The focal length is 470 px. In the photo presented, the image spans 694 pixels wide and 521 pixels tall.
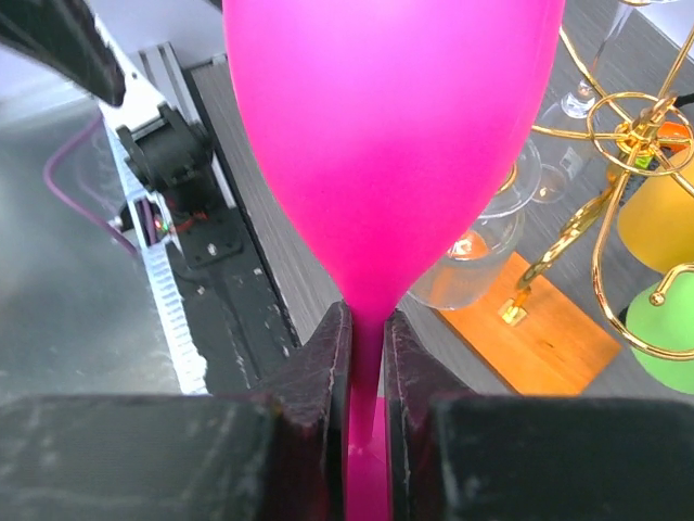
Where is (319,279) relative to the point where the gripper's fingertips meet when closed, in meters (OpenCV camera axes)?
(-0.039, 0.005, 0.416)

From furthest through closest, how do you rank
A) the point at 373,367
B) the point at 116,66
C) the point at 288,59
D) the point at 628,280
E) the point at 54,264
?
the point at 54,264 > the point at 628,280 > the point at 116,66 > the point at 373,367 > the point at 288,59

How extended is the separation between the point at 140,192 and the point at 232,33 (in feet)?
1.957

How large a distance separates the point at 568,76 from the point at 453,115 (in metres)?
0.714

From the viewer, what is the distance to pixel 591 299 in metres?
0.526

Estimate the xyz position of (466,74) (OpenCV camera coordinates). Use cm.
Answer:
(2.2, -3.5, 8.6)

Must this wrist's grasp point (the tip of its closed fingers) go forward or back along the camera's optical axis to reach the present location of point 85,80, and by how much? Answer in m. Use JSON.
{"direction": "forward", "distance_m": 0.026}

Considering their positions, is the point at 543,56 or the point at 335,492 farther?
the point at 543,56

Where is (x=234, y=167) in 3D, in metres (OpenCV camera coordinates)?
(-0.151, -0.126, 0.650)

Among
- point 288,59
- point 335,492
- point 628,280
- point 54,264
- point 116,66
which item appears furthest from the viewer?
point 54,264

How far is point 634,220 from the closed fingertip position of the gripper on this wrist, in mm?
306

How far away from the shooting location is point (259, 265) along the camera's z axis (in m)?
0.580

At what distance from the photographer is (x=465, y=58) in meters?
0.085

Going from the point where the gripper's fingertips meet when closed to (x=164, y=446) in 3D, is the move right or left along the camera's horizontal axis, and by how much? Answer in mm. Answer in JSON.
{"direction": "left", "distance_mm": 20}

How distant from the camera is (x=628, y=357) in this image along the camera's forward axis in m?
0.494

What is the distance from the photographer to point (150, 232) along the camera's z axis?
611 mm

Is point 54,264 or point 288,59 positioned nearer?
point 288,59

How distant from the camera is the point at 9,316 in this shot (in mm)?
573

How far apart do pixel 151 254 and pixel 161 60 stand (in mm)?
349

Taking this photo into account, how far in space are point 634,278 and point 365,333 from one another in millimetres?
532

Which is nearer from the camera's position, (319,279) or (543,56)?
(543,56)

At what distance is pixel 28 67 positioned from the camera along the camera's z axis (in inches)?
28.26

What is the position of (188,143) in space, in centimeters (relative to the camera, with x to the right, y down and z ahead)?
(-16.4, -12.1, 49.8)

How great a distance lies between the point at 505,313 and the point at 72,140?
63.8 centimetres

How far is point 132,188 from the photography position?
64.4 cm

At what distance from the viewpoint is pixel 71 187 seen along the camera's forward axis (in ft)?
2.143

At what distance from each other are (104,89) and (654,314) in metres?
0.333
